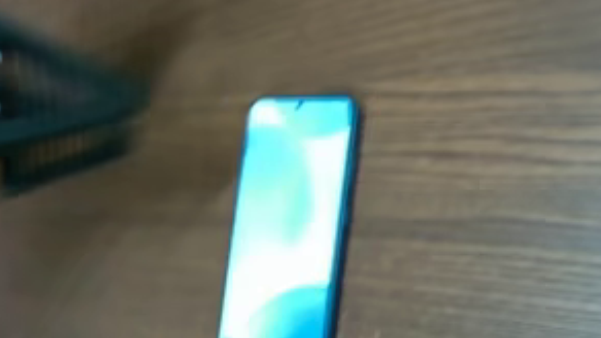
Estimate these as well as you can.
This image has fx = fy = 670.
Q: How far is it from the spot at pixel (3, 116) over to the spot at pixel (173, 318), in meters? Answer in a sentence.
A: I'd say 0.161 m.
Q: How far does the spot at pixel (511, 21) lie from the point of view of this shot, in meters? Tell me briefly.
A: Maybe 0.321 m.
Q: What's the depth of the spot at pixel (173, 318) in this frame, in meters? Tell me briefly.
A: About 0.420 m.
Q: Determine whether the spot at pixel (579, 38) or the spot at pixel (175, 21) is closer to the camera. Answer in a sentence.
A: It's the spot at pixel (579, 38).
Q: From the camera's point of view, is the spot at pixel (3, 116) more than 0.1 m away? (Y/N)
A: Y
